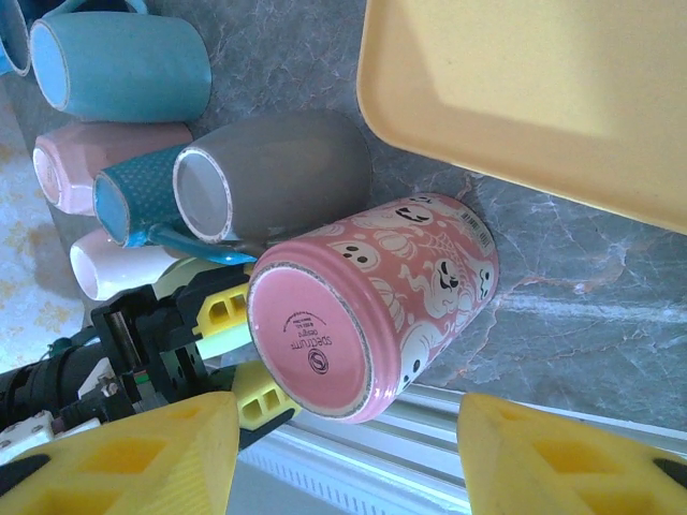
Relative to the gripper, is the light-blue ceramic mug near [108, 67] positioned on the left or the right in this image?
left
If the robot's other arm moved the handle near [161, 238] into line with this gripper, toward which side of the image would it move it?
right
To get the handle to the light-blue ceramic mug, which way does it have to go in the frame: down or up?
up
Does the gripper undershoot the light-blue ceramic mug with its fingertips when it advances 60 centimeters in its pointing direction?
no
